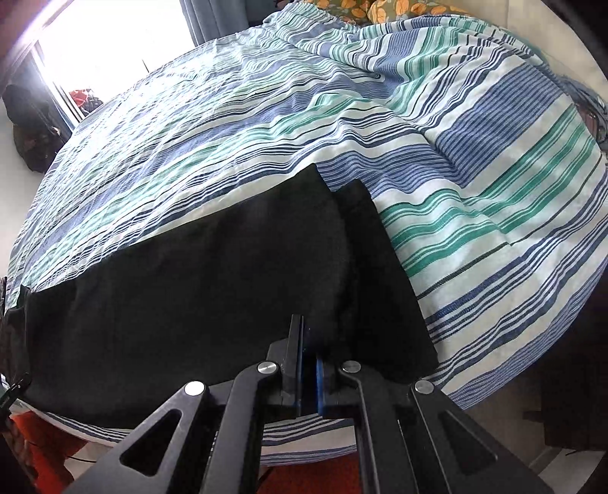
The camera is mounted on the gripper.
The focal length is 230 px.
Prompt: Say whether the spot at pixel (330, 98) is located less than 10 centimetres from the camera that shot this.
Response: No

Prompt: ok so the striped sheet at (474, 236) and the spot at pixel (428, 212), which one is further away from the camera in this shot
Response: spot at pixel (428, 212)

Prompt: Looking at this photo, what's the depth of the bed at (494, 159)? Report lengths in centimeters. Leave out the unit.
Response: 13.9

Prompt: Can you measure the bed at (494, 159) to the black pants at (198, 289)? Report lengths in centimeters. Leave out the unit.
Response: 25.8

Prompt: What depth would a depth sensor at the camera report for the spot at pixel (179, 290)? Report lengths in centimeters. Leave out the unit.
Response: 14.1

Prompt: Could you estimate how far the black pants at (198, 289) is from the camera? Report lengths in centimeters. Leave out the unit.
Response: 14.0

